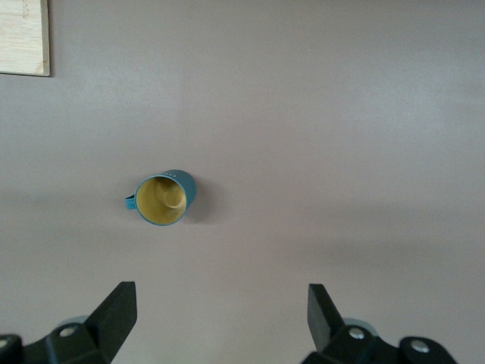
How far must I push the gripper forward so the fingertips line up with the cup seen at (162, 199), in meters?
About 0.377 meters, forward only.
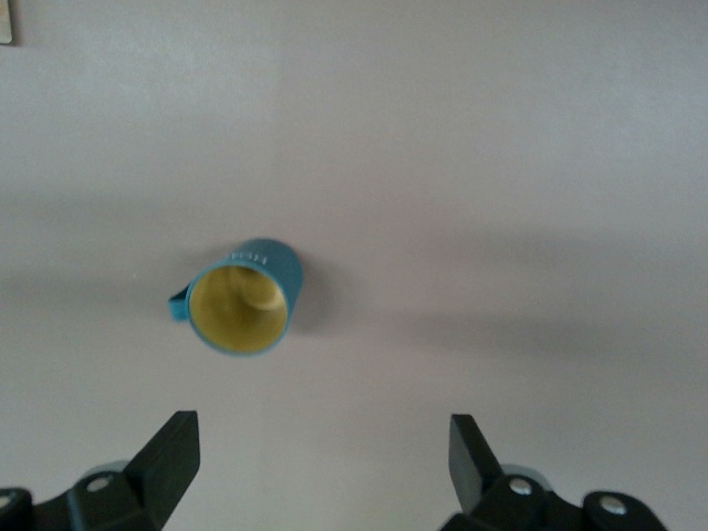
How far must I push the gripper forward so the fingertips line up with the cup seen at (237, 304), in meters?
About 0.252 meters, forward only.
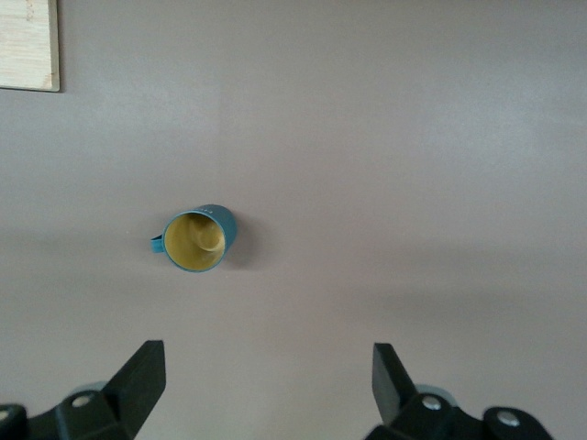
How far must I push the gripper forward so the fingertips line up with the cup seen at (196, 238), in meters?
About 0.378 meters, forward only.
